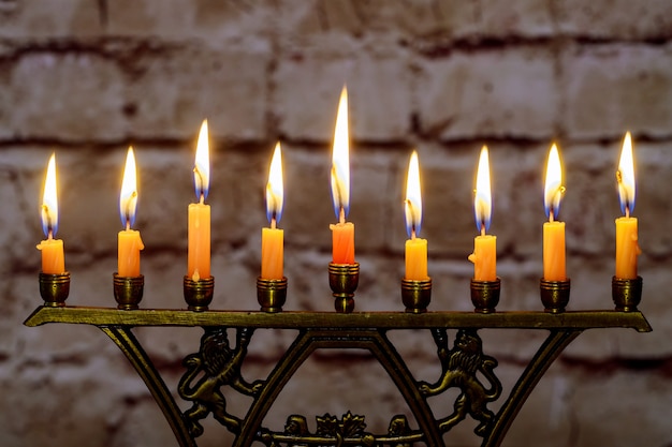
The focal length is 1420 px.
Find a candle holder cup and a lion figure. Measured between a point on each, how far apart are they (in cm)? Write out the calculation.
Candle holder cup: at (344, 285), depth ≈ 59.0 cm
Lion figure: at (465, 378), depth ≈ 60.2 cm
Gap in the image plane ≈ 6.5 cm
Depth gap = 60.2 - 59.0 = 1.2 cm
Straight-line distance = √(gap in the image plane² + depth gap²) = √(6.5² + 1.2²) = 6.6 cm
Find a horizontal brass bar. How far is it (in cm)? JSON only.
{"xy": [346, 318], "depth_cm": 59.7}
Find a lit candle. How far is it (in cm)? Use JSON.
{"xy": [342, 187], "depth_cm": 59.5}
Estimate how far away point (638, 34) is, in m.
0.707
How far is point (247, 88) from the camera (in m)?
0.715
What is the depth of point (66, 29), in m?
0.714
